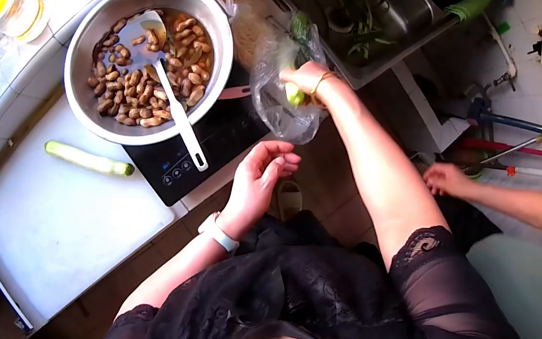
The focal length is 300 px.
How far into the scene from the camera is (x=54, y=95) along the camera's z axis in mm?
562

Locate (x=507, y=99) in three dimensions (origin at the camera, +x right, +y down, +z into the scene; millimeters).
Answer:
(1104, -346, 1029)

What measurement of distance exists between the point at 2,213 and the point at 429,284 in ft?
3.156

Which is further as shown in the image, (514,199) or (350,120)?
(514,199)

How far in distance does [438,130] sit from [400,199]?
3.591 ft

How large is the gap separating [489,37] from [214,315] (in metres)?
1.378

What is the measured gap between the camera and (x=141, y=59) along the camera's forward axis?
1.735 feet

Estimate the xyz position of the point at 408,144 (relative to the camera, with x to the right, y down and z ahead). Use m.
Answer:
(0.807, -0.157, 1.605)

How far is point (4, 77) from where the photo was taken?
0.434 metres

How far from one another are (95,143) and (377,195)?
1.864ft

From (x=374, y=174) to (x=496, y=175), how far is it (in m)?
1.326

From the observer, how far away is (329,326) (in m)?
0.240

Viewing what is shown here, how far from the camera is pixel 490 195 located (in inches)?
22.71

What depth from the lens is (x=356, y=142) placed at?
402 mm

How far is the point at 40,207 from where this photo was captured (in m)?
0.586

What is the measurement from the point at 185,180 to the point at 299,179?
2.837 feet

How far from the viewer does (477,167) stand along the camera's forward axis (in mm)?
1323

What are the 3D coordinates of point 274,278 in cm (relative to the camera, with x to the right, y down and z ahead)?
(0.5, 11.6, 30.3)

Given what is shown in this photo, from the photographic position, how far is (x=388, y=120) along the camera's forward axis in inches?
65.83
